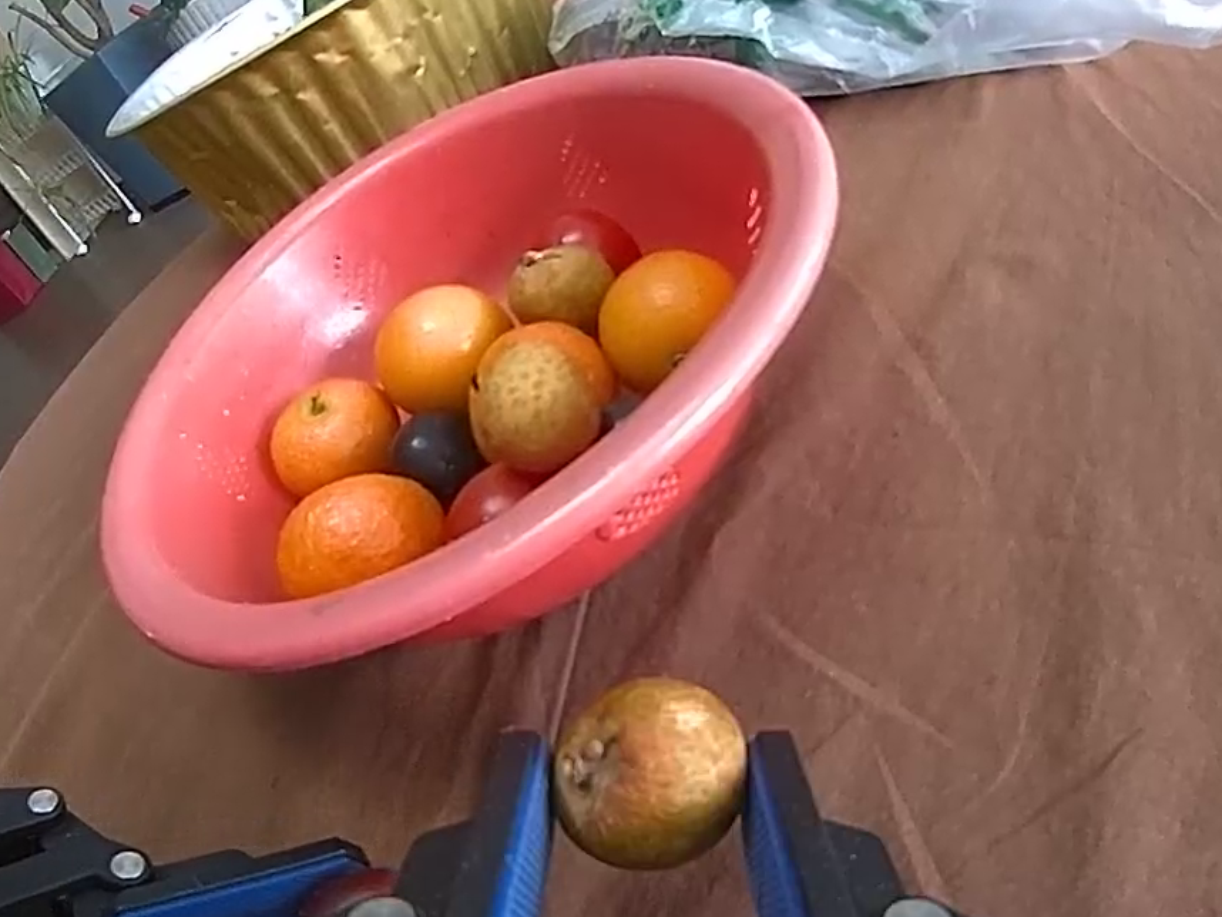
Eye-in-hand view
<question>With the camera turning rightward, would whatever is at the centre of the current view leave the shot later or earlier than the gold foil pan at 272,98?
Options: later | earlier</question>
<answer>later</answer>
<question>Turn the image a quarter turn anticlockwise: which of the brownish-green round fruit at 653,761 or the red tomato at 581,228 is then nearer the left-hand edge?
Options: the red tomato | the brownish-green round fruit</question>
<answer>the red tomato</answer>
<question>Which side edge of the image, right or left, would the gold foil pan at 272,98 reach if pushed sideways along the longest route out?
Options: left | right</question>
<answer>right</answer>
